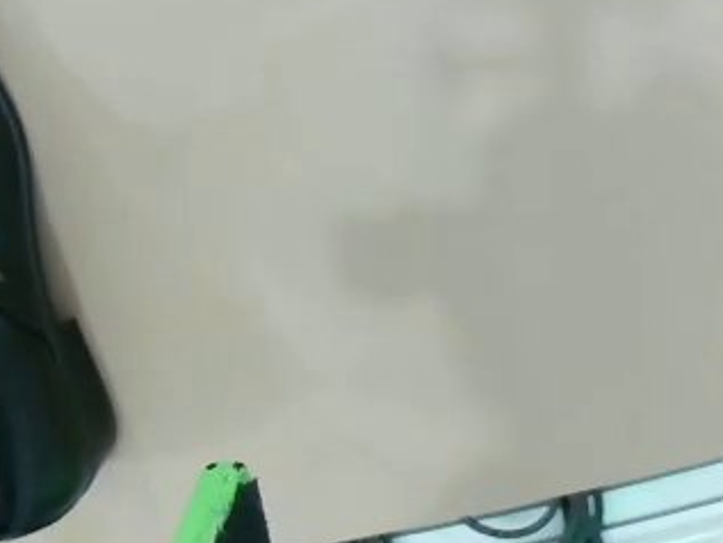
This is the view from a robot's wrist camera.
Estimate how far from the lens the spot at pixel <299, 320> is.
The z-distance from the camera to the spot at pixel <299, 320> is 0.352 m.
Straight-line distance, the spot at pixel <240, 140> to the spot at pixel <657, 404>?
As the crow flies, the spot at pixel <240, 140> to the spot at pixel <657, 404> is 0.206 m.
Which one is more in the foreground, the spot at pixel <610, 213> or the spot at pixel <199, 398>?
Looking at the spot at pixel <610, 213> and the spot at pixel <199, 398>, the camera sits closer to the spot at pixel <610, 213>.
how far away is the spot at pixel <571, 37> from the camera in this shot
Relative to the camera, the spot at pixel <571, 37> sits at a depth of 0.297 m.
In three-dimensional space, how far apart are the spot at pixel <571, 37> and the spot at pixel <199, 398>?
The actual distance between the spot at pixel <571, 37> and the spot at pixel <199, 398> is close to 0.224 m.
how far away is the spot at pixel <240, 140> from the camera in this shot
The range from the camera to the spot at pixel <240, 140> is 0.334 m.
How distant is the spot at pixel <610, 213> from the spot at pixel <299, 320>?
The spot at pixel <299, 320> and the spot at pixel <610, 213> sit about 0.136 m from each other.
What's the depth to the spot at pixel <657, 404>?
The camera sees the spot at pixel <657, 404> at a depth of 0.332 m.
